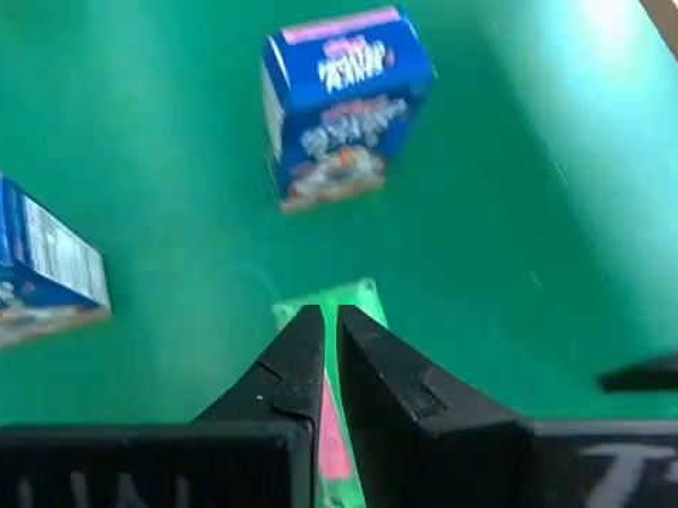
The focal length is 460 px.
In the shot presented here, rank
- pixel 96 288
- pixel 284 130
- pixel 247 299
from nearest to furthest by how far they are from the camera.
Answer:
pixel 284 130
pixel 96 288
pixel 247 299

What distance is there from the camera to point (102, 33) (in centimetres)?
33.2

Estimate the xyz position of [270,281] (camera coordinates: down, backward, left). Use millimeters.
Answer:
(17, -291, 44)

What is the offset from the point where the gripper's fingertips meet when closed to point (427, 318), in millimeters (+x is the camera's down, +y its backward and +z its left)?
(22, -187, -54)

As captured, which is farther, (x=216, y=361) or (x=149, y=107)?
(x=149, y=107)

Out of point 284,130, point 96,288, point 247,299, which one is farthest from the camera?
point 247,299

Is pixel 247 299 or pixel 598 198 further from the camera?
pixel 598 198

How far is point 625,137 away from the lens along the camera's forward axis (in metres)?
0.360

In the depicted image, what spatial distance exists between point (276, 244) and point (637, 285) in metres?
0.241

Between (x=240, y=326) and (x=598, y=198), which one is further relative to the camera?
(x=598, y=198)

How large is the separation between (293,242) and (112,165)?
13.4cm

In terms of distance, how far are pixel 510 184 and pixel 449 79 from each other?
0.304 ft

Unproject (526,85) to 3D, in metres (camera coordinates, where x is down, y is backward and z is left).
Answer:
(-0.128, -0.364, -0.141)

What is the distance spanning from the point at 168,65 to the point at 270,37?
0.165m

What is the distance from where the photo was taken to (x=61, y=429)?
1.36 inches

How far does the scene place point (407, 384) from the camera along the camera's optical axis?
0.069 meters

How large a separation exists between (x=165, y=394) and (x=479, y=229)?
226mm

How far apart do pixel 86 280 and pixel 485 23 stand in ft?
1.152

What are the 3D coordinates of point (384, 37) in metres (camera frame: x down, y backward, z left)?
(-0.096, -0.206, -0.020)

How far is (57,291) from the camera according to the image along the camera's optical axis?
0.211m

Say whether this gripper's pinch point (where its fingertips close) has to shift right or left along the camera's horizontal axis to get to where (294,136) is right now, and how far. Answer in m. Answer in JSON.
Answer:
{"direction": "left", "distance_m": 0.022}

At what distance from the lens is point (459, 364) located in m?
0.291

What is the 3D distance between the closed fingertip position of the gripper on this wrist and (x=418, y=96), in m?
0.153

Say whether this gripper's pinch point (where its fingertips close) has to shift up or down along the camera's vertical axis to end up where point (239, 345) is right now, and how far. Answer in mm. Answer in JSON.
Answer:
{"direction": "down", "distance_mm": 37}

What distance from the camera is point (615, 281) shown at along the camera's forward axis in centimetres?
32.2

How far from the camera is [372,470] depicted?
3.05 inches

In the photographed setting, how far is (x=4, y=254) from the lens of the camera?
0.165 m
